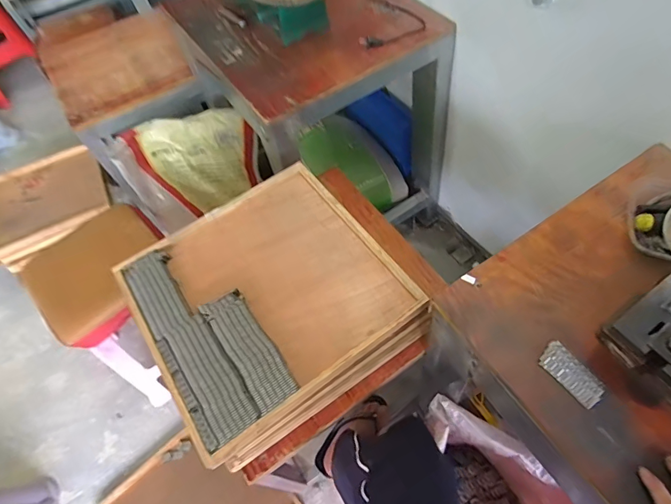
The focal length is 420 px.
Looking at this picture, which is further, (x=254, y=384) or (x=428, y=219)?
(x=428, y=219)

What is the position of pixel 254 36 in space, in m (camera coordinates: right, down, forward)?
(-0.189, -0.512, 1.031)

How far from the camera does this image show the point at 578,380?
0.49 metres

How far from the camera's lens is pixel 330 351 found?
67.7cm

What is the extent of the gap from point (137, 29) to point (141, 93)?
0.37 meters

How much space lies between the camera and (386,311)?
69.8cm

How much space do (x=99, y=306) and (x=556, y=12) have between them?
111.8cm

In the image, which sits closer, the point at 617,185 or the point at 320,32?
the point at 617,185

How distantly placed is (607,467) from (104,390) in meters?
1.42

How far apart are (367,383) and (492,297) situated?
1.010 ft

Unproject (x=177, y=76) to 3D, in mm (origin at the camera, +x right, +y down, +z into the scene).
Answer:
(-488, -548, 1381)

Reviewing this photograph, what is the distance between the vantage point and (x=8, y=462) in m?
1.33

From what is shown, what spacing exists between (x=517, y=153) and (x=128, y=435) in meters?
1.36

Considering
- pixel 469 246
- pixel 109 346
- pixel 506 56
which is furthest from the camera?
pixel 469 246

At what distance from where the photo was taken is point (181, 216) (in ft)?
4.08

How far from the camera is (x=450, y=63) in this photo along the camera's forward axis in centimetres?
105.2

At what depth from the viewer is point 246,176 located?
4.466 ft

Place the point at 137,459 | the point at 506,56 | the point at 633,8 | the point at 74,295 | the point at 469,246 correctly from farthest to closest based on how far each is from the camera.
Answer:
the point at 469,246 → the point at 137,459 → the point at 74,295 → the point at 506,56 → the point at 633,8

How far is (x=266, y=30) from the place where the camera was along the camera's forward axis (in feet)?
3.38

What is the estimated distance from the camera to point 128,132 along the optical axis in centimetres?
115.2

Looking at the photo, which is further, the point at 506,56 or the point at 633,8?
the point at 506,56

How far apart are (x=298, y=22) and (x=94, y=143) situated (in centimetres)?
77.7

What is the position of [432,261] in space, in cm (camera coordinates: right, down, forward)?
(35.4, 3.6, 149.2)
